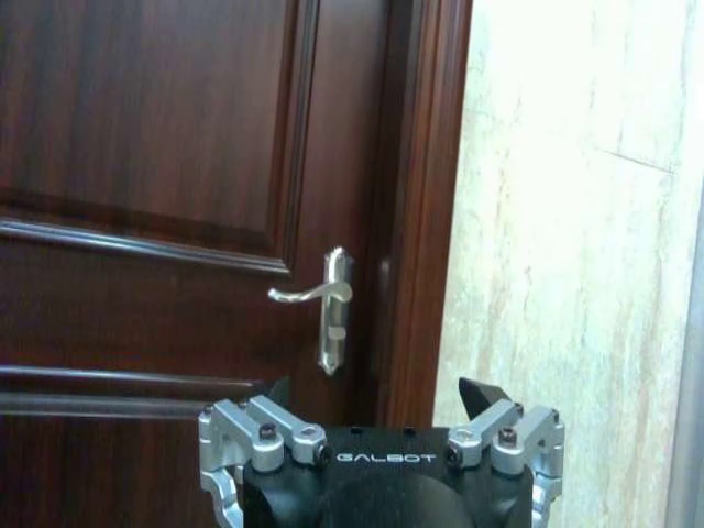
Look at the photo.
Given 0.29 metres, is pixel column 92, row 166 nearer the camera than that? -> Nope
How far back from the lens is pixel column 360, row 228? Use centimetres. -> 53.4 centimetres
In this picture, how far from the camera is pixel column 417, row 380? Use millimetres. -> 458 millimetres
